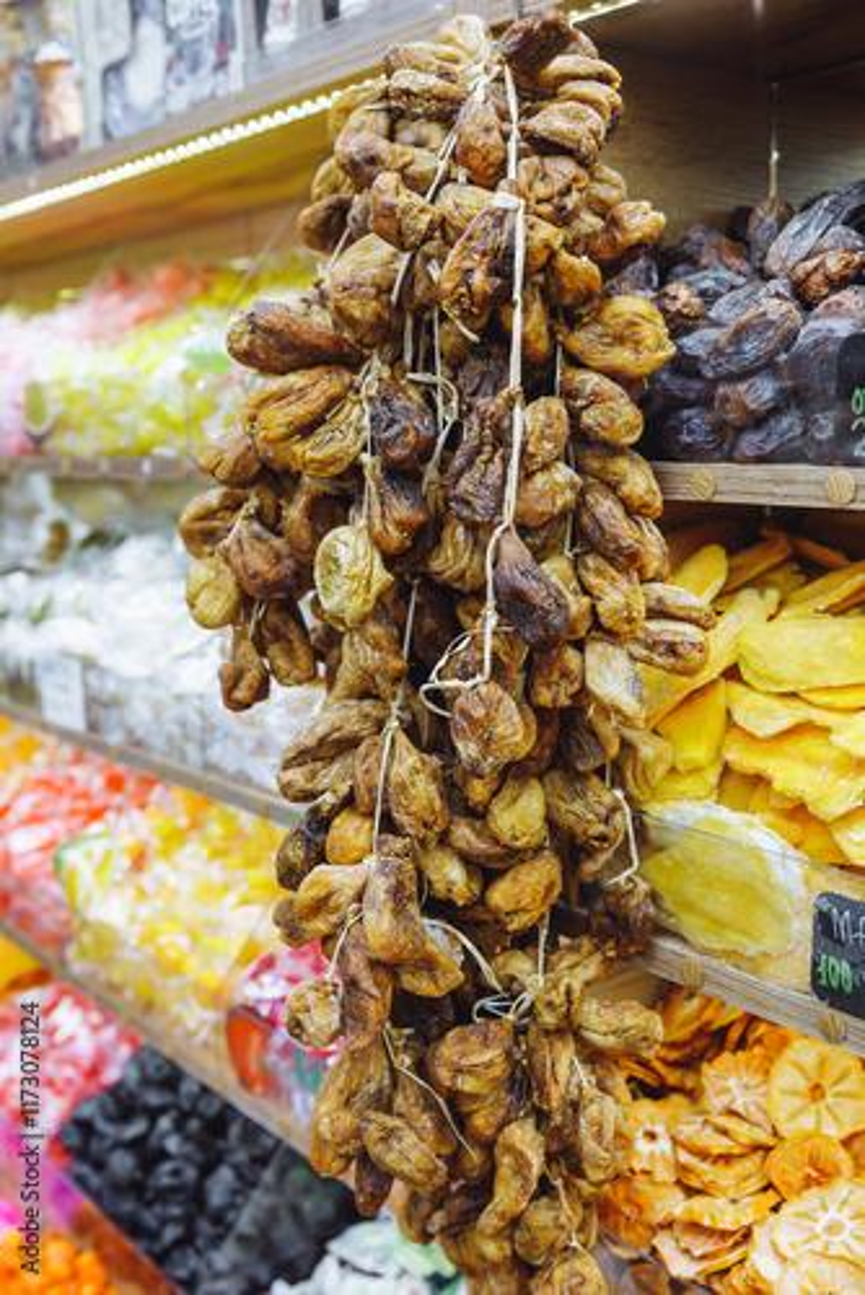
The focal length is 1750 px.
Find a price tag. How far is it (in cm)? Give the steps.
Location: (63, 692)
Opposite edges: (53, 659), (76, 731)
Size in pixels = sqrt((76 - 53)^2 + (731 - 659)^2) = 76 px
Physical size ≈ 6.5 cm
Distance from the camera = focal length * physical size / size in pixels = 1750 * 6.5 / 76 = 149.7 cm
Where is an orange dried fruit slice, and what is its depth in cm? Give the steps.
Location: (726, 1210)
Opposite edges: (674, 1216), (778, 1200)
Size in pixels = sqrt((778 - 674)^2 + (1216 - 1200)^2) = 105 px
Physical size ≈ 5.6 cm
Distance from the camera = focal length * physical size / size in pixels = 1750 * 5.6 / 105 = 93.3 cm
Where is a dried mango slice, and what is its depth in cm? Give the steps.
Location: (723, 879)
Opposite edges: (646, 819), (796, 936)
Size in pixels = sqrt((796 - 646)^2 + (936 - 819)^2) = 190 px
Physical size ≈ 9.5 cm
Distance from the camera = focal length * physical size / size in pixels = 1750 * 9.5 / 190 = 87.5 cm
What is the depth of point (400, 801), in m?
0.828
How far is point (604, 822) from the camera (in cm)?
87.3
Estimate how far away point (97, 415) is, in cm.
147.0
